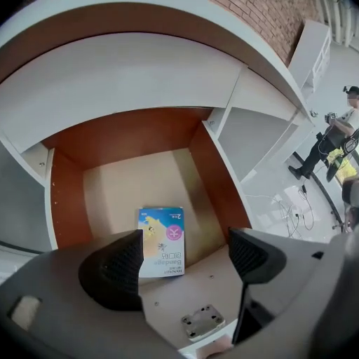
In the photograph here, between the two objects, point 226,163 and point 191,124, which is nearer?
point 226,163

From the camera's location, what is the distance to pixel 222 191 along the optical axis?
0.20 m

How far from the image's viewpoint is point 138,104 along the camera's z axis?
99mm

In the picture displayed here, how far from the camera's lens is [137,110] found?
0.14 metres

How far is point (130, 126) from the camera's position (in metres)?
0.16

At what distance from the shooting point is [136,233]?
0.08m

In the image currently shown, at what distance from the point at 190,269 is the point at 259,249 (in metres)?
0.20

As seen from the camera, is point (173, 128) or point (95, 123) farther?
point (173, 128)

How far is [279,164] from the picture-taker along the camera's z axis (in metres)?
1.01

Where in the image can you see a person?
[336,141]

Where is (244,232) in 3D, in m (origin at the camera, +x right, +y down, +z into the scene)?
(0.046, 0.039, 0.064)

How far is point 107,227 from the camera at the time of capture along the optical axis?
0.18 meters

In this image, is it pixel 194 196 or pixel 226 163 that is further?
pixel 194 196

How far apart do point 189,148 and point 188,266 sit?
287mm

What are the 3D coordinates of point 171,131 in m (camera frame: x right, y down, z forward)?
(-0.018, -0.101, 0.209)

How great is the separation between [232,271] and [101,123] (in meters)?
0.31

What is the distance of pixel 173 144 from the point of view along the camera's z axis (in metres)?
0.25

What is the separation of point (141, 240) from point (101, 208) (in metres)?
0.17
